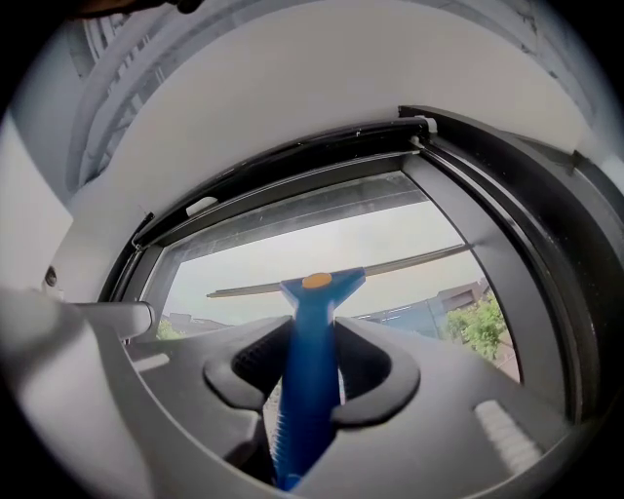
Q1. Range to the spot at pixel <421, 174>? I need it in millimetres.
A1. About 197 mm

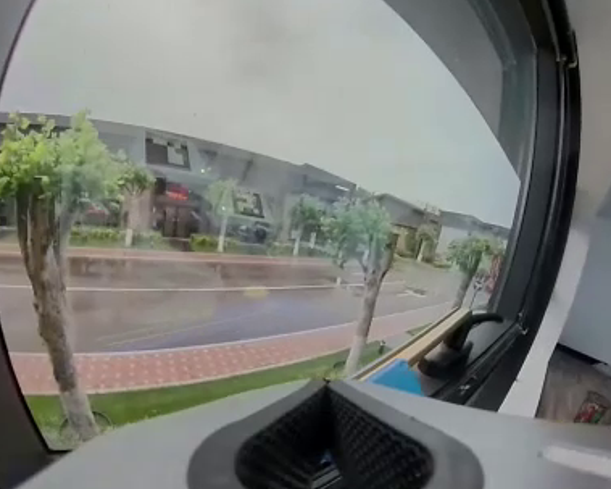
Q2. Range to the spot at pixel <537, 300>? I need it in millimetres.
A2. About 445 mm

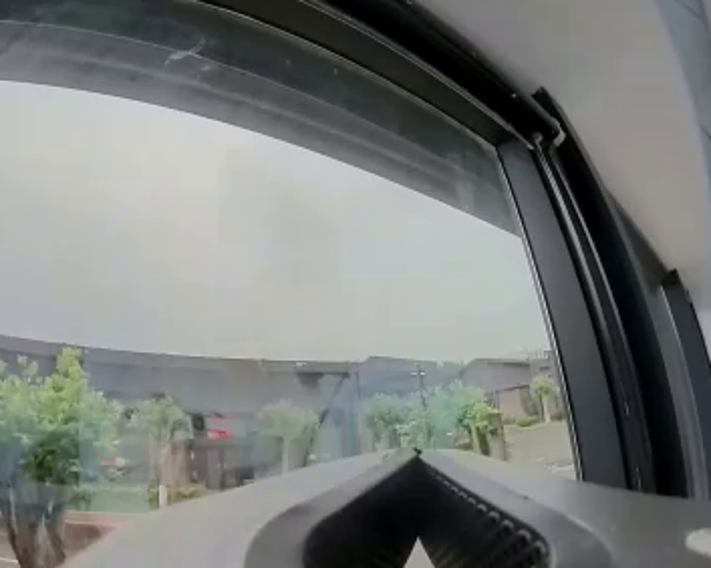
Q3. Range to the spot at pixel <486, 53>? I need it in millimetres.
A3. About 404 mm

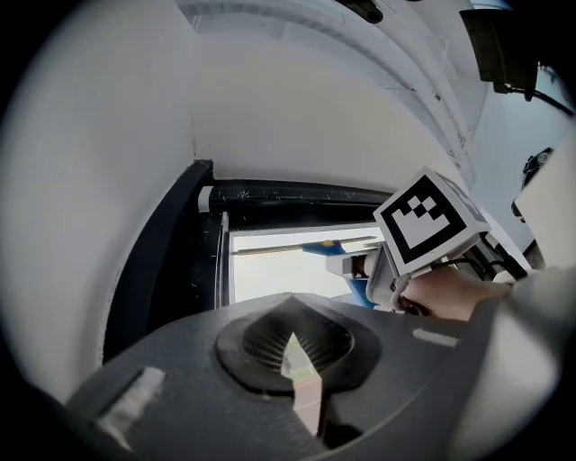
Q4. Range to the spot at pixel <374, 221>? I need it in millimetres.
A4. About 275 mm

